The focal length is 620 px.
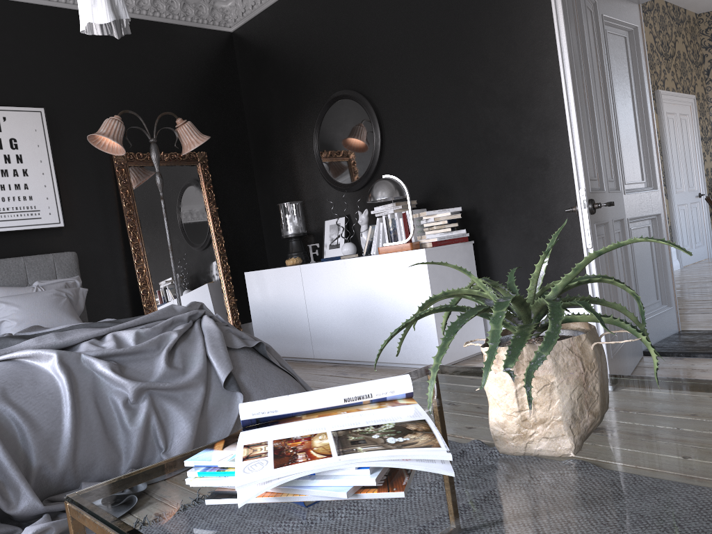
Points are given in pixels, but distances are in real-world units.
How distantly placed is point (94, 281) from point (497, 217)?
3.66 metres

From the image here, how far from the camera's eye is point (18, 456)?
2640mm

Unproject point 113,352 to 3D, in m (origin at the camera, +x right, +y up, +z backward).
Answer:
(-1.22, -0.37, -3.09)

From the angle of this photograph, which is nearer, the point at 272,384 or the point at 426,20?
the point at 272,384

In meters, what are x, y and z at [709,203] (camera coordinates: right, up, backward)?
(3.25, 0.70, -5.66)

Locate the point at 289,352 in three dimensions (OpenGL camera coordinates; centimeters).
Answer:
(-62, -69, -574)

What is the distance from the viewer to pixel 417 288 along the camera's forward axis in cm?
444

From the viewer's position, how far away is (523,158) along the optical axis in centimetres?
440

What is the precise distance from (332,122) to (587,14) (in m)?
2.78

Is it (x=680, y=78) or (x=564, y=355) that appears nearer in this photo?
(x=564, y=355)

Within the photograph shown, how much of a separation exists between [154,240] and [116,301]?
674 mm

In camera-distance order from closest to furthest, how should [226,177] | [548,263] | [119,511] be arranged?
[119,511] < [548,263] < [226,177]

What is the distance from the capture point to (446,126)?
4.86m

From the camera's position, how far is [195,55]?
21.3 ft

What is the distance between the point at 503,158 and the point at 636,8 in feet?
4.45

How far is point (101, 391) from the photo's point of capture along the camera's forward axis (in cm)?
299

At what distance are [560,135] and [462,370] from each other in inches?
115

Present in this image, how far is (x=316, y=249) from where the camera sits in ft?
20.6

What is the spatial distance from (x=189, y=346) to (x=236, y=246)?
3.47 metres

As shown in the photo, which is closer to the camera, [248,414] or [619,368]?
[248,414]

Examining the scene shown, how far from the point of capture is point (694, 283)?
702 centimetres

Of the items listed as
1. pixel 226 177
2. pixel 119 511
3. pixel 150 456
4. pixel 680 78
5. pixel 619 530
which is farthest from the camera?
pixel 680 78

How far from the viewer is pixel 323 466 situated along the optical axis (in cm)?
89
